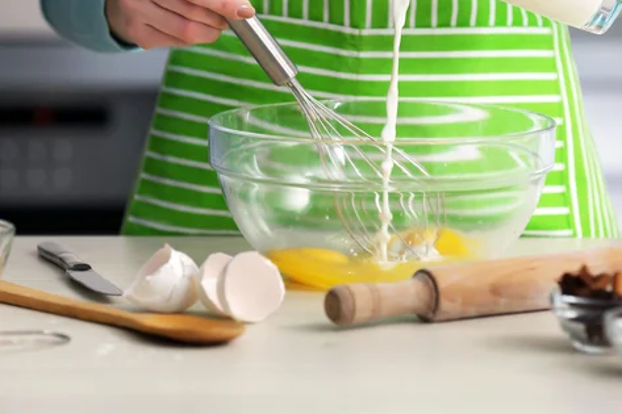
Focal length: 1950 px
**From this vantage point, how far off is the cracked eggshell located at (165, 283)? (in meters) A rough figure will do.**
1.2 m.

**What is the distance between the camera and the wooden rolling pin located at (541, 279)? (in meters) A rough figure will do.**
1.3 m.

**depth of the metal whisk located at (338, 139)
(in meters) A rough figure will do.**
1.3 m.

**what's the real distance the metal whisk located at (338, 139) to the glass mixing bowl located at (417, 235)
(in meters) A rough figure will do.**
0.1 m.

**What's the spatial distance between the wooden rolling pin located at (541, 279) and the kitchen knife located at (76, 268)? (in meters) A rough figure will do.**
0.3 m.

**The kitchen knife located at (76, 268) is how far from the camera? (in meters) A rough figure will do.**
1.4 m.

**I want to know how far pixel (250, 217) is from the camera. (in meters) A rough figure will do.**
1.4 m.

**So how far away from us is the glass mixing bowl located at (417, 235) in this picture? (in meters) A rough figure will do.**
1.4 m.

